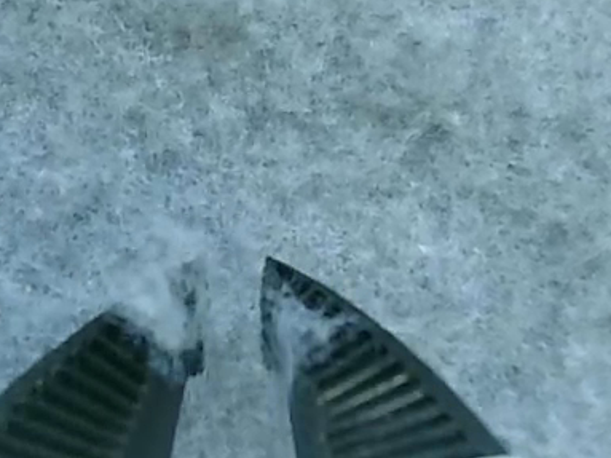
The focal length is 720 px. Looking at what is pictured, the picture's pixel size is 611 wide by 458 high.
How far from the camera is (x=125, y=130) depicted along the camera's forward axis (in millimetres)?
134

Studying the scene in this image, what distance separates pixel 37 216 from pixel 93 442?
5.8cm

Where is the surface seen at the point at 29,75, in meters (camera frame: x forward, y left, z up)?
(0.132, 0.053, 0.029)

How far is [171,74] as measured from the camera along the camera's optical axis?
134 millimetres

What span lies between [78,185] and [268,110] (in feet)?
0.128

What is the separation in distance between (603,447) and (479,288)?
0.036m

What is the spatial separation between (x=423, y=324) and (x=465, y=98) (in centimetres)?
4.3

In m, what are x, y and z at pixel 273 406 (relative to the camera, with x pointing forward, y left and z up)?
(0.136, 0.006, -0.033)

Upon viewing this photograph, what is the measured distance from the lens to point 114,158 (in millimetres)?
134

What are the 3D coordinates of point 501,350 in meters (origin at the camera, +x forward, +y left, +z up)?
(0.139, -0.036, -0.022)

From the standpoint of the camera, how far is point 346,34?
0.137m

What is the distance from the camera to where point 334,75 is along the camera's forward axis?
0.137 metres

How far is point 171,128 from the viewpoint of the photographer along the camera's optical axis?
13.4 centimetres

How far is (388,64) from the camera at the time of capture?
0.138m

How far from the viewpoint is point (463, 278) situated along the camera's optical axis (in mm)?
139

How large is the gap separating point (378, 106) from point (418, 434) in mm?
62

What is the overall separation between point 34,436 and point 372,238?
72mm

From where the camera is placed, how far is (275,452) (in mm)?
136
